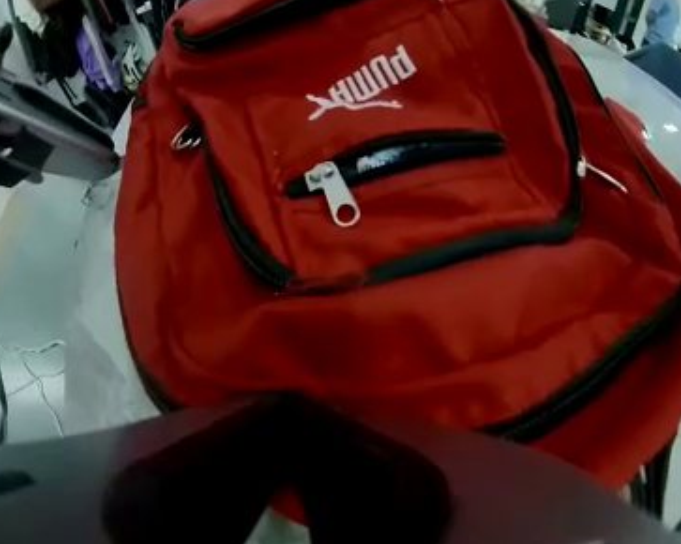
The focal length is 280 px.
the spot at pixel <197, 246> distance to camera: 0.13 meters
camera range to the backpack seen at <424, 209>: 0.14 meters
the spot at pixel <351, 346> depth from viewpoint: 0.10 meters
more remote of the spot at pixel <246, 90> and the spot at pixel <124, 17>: the spot at pixel <124, 17>
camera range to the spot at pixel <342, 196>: 0.14 meters
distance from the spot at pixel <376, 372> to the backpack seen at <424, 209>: 0.08 meters
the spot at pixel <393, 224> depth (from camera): 0.13 meters
